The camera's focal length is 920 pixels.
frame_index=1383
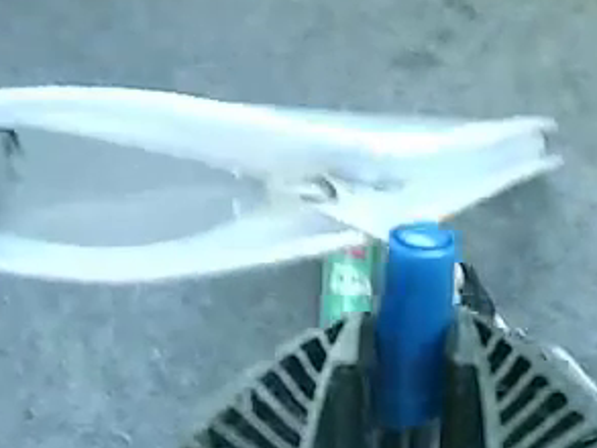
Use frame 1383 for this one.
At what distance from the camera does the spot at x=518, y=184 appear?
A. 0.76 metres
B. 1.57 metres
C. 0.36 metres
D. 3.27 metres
C
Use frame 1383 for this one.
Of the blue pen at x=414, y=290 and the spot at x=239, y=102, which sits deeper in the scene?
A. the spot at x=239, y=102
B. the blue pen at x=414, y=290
A
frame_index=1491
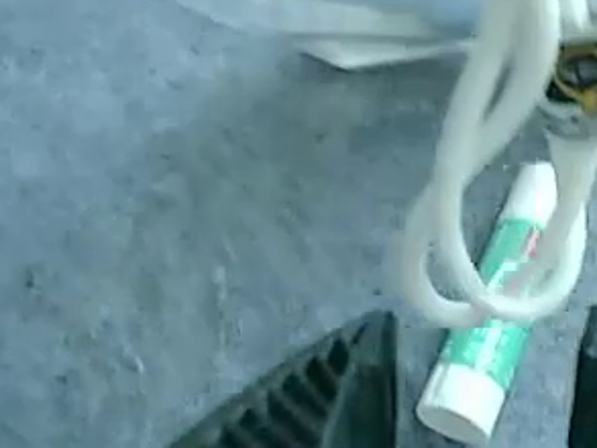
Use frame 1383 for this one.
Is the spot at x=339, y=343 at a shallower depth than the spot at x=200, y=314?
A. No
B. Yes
B
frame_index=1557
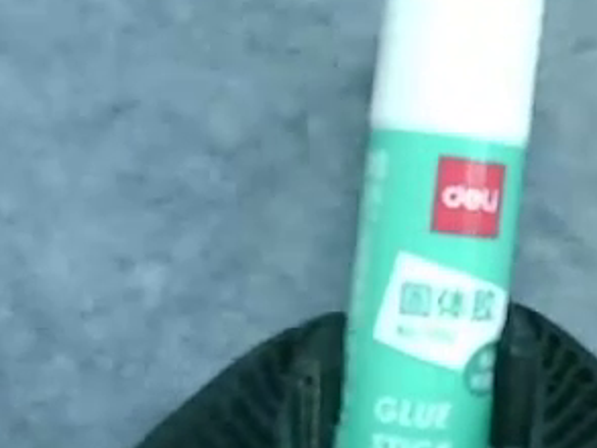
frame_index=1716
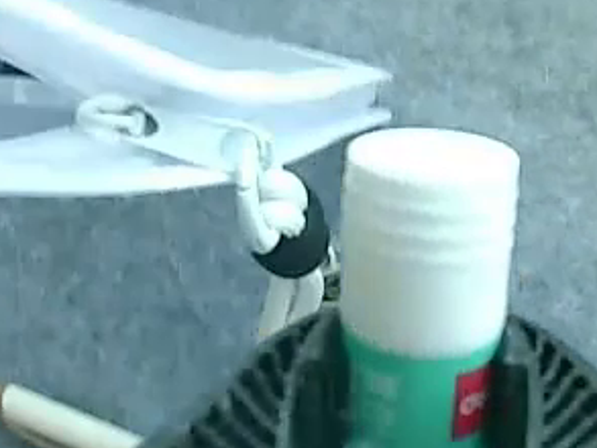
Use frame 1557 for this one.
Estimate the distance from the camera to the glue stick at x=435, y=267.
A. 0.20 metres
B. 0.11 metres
B
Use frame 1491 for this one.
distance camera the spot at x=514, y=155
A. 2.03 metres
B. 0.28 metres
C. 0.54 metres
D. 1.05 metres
B
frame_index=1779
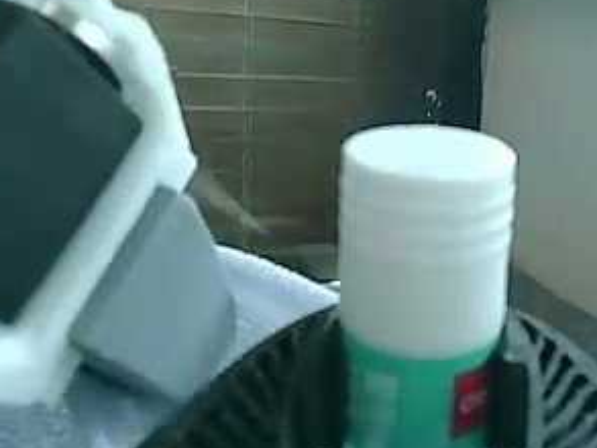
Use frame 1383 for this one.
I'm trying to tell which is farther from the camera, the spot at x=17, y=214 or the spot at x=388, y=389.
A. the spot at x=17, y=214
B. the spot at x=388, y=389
A
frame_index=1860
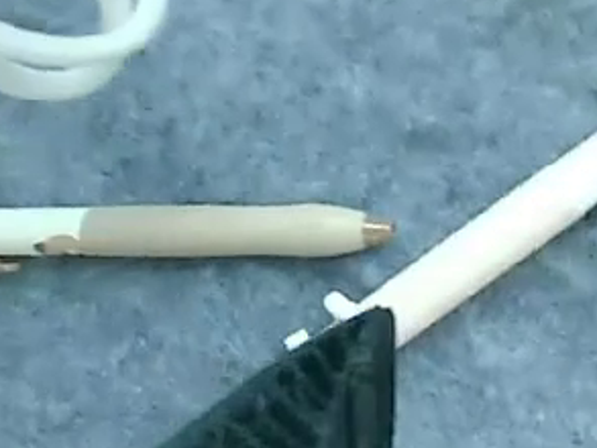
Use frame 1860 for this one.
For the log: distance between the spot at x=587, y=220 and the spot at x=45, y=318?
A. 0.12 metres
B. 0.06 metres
A
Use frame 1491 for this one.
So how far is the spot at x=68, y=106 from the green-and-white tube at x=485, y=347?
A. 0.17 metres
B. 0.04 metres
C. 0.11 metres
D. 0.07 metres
A
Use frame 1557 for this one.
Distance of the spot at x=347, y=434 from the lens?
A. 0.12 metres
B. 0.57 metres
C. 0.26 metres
A
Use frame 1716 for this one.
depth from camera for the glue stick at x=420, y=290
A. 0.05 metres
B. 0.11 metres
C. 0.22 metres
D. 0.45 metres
B
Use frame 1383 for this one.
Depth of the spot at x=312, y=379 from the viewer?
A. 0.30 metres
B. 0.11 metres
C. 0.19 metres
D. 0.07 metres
B
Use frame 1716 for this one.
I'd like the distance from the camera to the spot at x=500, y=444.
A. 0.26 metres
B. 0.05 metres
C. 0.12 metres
C
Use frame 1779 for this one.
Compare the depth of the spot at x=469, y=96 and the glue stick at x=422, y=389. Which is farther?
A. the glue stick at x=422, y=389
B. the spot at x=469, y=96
B
